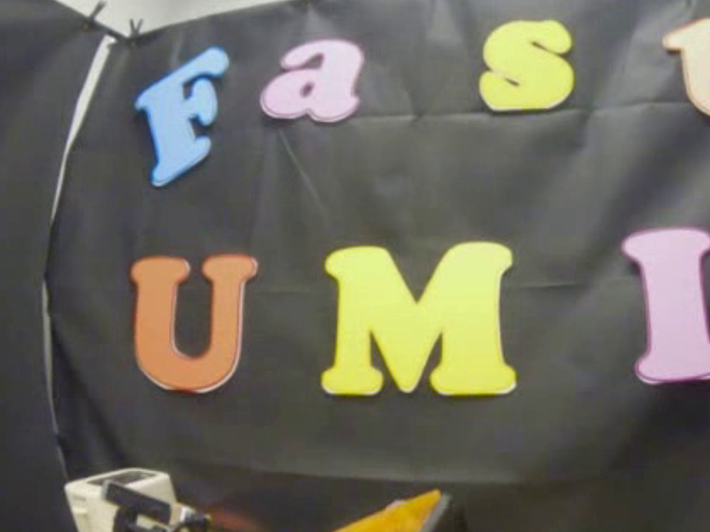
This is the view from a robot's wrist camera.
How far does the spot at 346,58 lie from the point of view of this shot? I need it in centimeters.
Around 121.6 cm.
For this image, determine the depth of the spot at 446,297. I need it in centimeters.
It's about 102.9 cm away.
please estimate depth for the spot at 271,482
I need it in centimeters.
Roughly 102.6 cm.
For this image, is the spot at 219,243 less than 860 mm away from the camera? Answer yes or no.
No.
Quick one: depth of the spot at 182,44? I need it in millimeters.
It's roughly 1314 mm from the lens.
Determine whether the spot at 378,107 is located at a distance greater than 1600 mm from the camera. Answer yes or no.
No.
